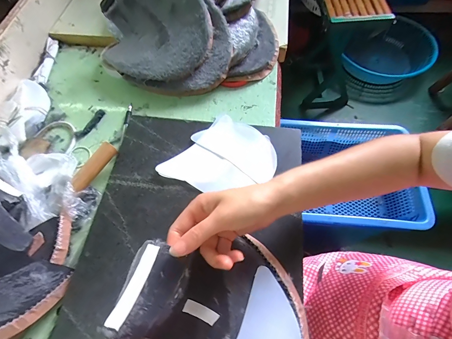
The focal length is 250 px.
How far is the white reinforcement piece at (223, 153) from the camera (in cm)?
41.4
